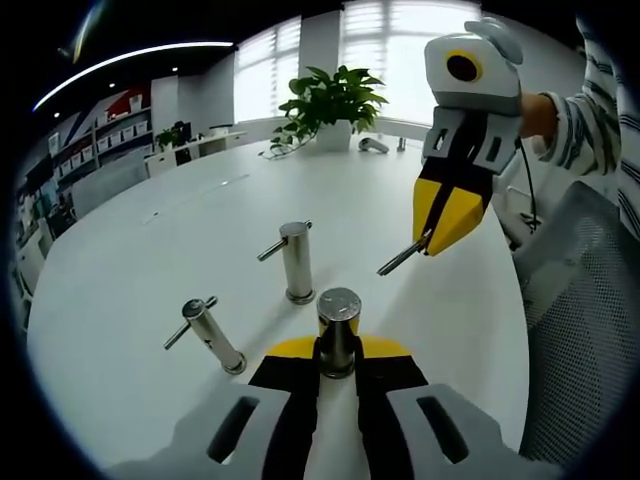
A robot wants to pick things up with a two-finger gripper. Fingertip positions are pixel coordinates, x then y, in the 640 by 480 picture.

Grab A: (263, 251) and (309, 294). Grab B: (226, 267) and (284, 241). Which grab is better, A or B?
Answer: A

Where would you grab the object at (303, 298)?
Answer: [[255, 290], [321, 259]]

